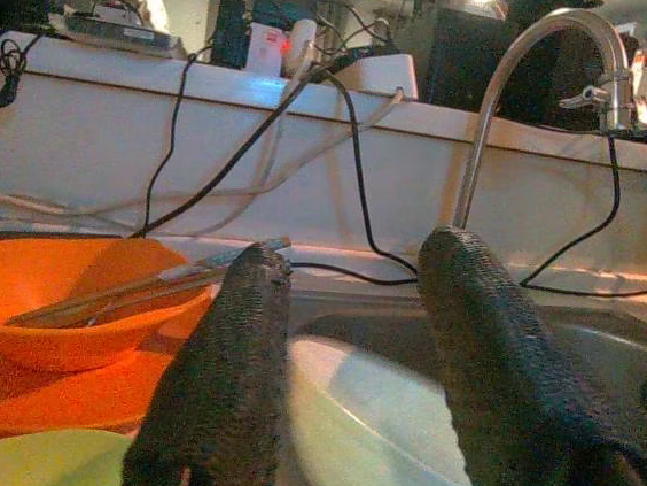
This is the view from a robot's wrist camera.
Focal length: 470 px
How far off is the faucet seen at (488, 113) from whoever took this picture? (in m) Approx. 0.556 metres.
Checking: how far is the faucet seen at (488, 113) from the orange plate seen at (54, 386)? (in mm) Approx. 518 millimetres.
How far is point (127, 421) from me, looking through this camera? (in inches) Approx. 11.1 inches.
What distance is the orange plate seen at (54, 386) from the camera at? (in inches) Approx. 12.3 inches.
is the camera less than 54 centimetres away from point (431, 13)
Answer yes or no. No.
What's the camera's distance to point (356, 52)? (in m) Approx. 0.545 metres.
